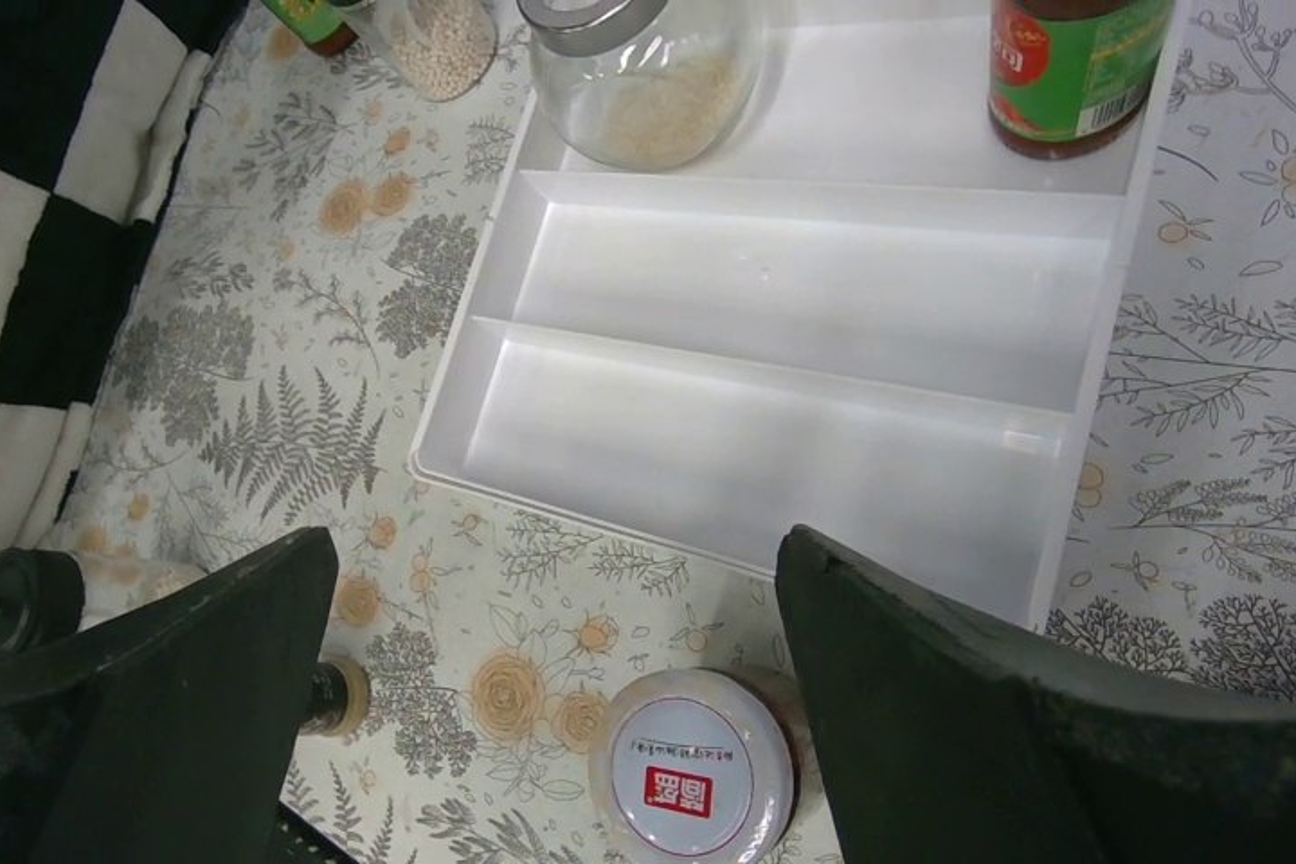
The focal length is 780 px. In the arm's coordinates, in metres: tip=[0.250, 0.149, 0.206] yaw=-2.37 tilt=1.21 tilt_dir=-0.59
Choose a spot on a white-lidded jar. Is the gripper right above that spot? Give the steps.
White-lidded jar: at (699, 747)
Going straight down, the gripper lands at: (788, 606)
Error right in the image ≈ -0.009 m
Error up in the image ≈ -0.047 m
Image right, in the arm's axes = (cos(yaw), sin(yaw)) = (cos(-2.37), sin(-2.37)) = (-0.717, -0.697)
Image up, in the arm's axes = (-sin(yaw), cos(yaw)) = (0.697, -0.717)
Move = error right × image right + error up × image up = -0.009 × (-0.717, -0.697) + (-0.047) × (0.697, -0.717) = (-0.026, 0.040) m
New position = tip + move = (0.250, 0.149) + (-0.026, 0.040) = (0.224, 0.189) m
Distance to move = √((-0.026)² + 0.040²) = 0.048 m
Lined up (within 0.02 m)? 0.048 ≥ 0.02, so no
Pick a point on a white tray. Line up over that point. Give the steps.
White tray: at (780, 337)
Going straight down, the gripper lands at: (788, 606)
Error right in the image ≈ 0.006 m
Error up in the image ≈ 0.117 m
Image right, in the arm's axes = (cos(yaw), sin(yaw)) = (cos(-2.37), sin(-2.37)) = (-0.717, -0.697)
Image up, in the arm's axes = (-sin(yaw), cos(yaw)) = (0.697, -0.717)
Move = error right × image right + error up × image up = 0.006 × (-0.717, -0.697) + 0.117 × (0.697, -0.717) = (0.077, -0.088) m
New position = tip + move = (0.250, 0.149) + (0.077, -0.088) = (0.327, 0.061) m
Distance to move = √(0.077² + (-0.088)²) = 0.117 m
Lined up before the move (within 0.02 m)? 0.117 ≥ 0.02, so no
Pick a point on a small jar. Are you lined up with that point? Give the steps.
Small jar: at (647, 63)
Going straight down, the gripper lands at: (788, 606)
Error right in the image ≈ -0.022 m
Error up in the image ≈ 0.215 m
Image right, in the arm's axes = (cos(yaw), sin(yaw)) = (cos(-2.37), sin(-2.37)) = (-0.717, -0.697)
Image up, in the arm's axes = (-sin(yaw), cos(yaw)) = (0.697, -0.717)
Move = error right × image right + error up × image up = -0.022 × (-0.717, -0.697) + 0.215 × (0.697, -0.717) = (0.166, -0.139) m
New position = tip + move = (0.250, 0.149) + (0.166, -0.139) = (0.416, 0.010) m
Distance to move = √(0.166² + (-0.139)²) = 0.217 m
Lined up (within 0.02 m)? 0.217 ≥ 0.02, so no
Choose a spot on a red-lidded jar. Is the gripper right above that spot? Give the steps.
Red-lidded jar: at (1071, 45)
Going straight down, the gripper lands at: (788, 606)
Error right in the image ≈ 0.121 m
Error up in the image ≈ 0.167 m
Image right, in the arm's axes = (cos(yaw), sin(yaw)) = (cos(-2.37), sin(-2.37)) = (-0.717, -0.697)
Image up, in the arm's axes = (-sin(yaw), cos(yaw)) = (0.697, -0.717)
Move = error right × image right + error up × image up = 0.121 × (-0.717, -0.697) + 0.167 × (0.697, -0.717) = (0.030, -0.204) m
New position = tip + move = (0.250, 0.149) + (0.030, -0.204) = (0.280, -0.055) m
Distance to move = √(0.030² + (-0.204)²) = 0.206 m
Lined up (within 0.02 m)? 0.206 ≥ 0.02, so no
